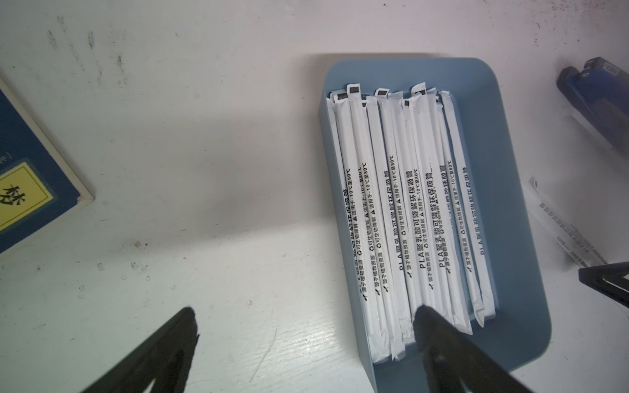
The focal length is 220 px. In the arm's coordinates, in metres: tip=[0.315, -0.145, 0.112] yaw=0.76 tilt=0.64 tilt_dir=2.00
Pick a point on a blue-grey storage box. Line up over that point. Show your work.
Blue-grey storage box: pixel (514, 337)
Spot straight below the gripper: (283, 270)
Offset right in the picture ~ 0.227 m
Offset up in the picture ~ -0.066 m
Picture right, in the arm's axes = (cos(yaw), sin(yaw)) = (cos(0.76), sin(0.76)) = (0.725, 0.689)
Picture up, in the arm's axes = (-sin(yaw), cos(yaw)) = (-0.689, 0.725)
Move = offset right * picture right + offset up * picture up = 0.227 * (0.725, 0.689) + (-0.066) * (-0.689, 0.725) = (0.210, 0.109) m
Goal = tip + move = (0.315, -0.145) + (0.210, 0.109) = (0.525, -0.036) m
Length of the move = sqrt(0.210**2 + 0.109**2) = 0.237 m
Lined up to begin with (within 0.02 m)? 0.237 >= 0.02, so no
